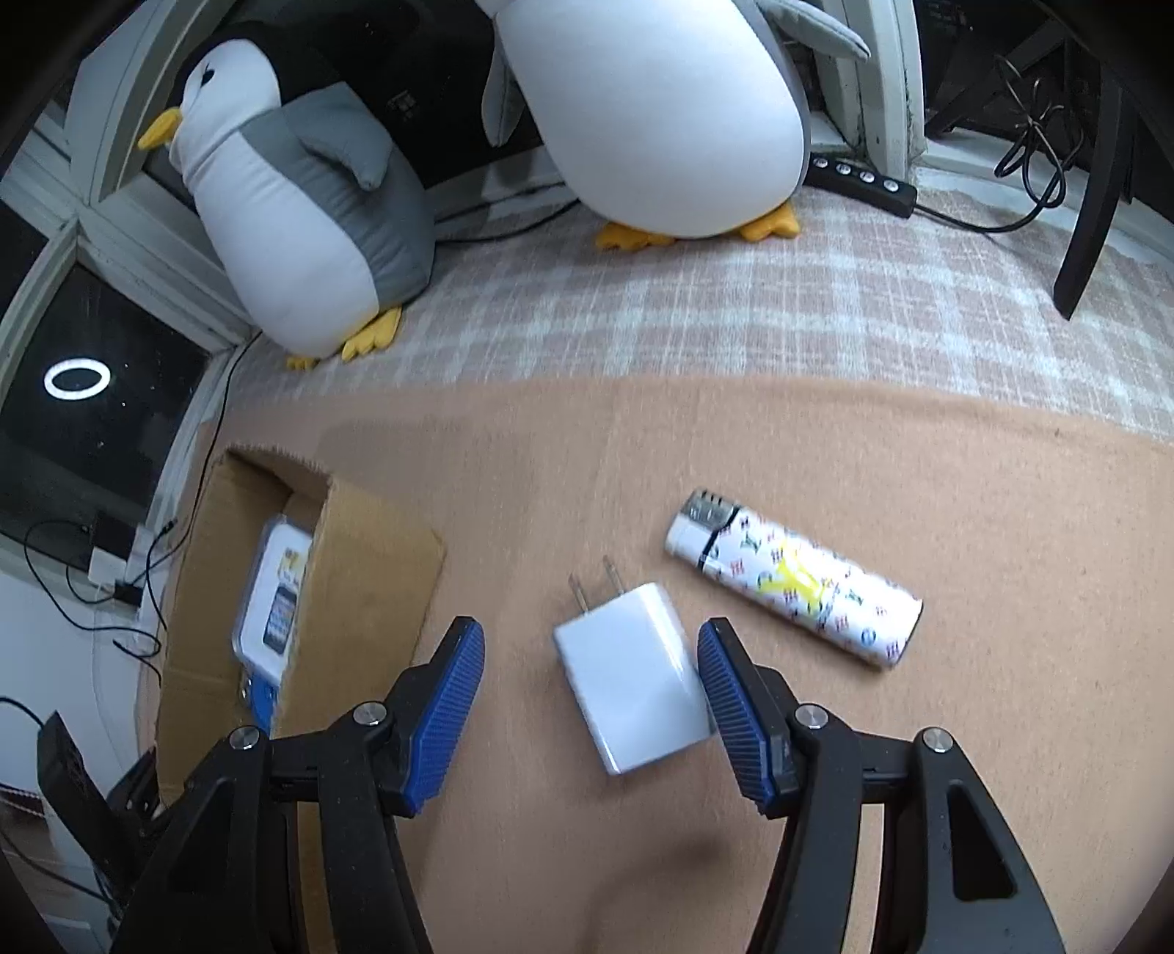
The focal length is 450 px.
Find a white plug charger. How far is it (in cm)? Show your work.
Pixel: (633, 680)
Endpoints: (570, 684), (683, 637)
Span in pixels = √((683 − 570)² + (684 − 637)²) = 122 px
True span ≈ 3.3 cm
Distance = focal length × true span ÷ span in pixels = 450 × 3.3 ÷ 122 = 12.2 cm
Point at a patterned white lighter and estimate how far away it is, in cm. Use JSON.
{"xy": [845, 604], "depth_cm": 11.1}
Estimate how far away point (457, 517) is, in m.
0.190
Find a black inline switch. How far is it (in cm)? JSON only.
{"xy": [833, 173], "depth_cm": 16.4}
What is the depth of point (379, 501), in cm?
15.0
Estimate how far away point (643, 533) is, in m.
0.155
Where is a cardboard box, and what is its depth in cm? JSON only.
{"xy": [373, 568], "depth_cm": 14.5}
